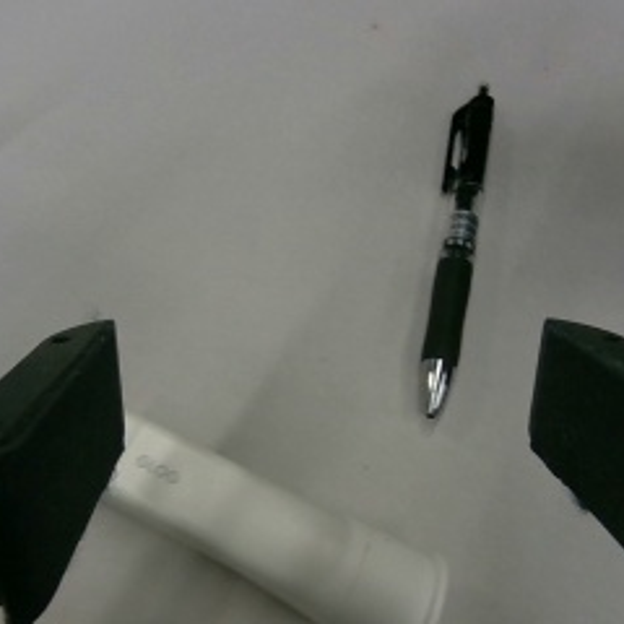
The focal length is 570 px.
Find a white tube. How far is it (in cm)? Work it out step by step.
Pixel: (339, 570)
Endpoints: (253, 580), (293, 496)
Size in the image = √((293 - 253)² + (580 - 496)²) = 93 px
Real size ≈ 2.0 cm
Distance = focal length × real size / size in the image = 570 × 2.0 / 93 = 12.3 cm
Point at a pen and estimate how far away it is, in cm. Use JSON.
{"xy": [469, 136], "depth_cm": 21.9}
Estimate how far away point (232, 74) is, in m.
0.231
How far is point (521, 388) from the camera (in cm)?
17.6
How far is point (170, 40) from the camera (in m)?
0.237
